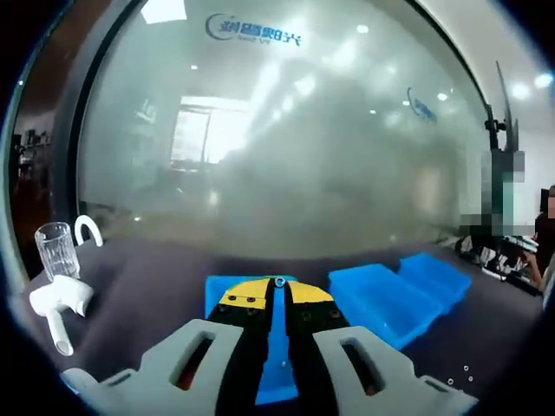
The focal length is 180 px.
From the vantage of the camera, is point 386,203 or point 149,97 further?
point 386,203

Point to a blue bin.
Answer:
[276, 364]

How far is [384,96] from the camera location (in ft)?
1.365

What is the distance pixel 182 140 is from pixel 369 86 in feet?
1.595

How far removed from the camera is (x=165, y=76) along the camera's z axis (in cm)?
25.8

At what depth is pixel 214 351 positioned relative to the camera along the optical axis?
43 mm

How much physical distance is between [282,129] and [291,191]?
0.432 ft

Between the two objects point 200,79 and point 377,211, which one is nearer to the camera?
point 200,79

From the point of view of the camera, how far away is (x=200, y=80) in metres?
0.285

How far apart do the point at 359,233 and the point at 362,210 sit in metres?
0.069

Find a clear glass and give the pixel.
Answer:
(56, 250)

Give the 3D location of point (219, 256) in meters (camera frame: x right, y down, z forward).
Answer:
(-0.131, 0.117, 0.355)

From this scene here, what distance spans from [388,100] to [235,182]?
0.488 meters

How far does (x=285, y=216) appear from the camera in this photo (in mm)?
403

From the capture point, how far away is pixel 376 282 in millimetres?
268

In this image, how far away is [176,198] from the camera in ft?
1.073

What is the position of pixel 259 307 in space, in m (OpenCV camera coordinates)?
(-0.011, 0.050, 0.075)

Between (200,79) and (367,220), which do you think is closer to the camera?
(200,79)

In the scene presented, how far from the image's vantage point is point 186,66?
0.267 m
